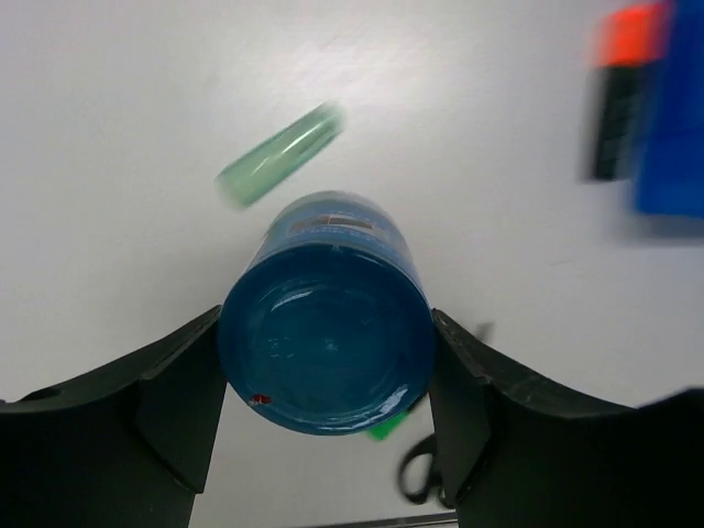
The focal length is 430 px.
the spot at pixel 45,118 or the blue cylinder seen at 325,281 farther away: spot at pixel 45,118
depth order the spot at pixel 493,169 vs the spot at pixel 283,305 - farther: spot at pixel 493,169
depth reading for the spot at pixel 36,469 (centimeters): 6
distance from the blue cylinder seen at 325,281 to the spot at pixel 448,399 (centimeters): 5
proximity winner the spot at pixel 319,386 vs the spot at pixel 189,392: spot at pixel 189,392
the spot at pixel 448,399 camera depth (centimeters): 11
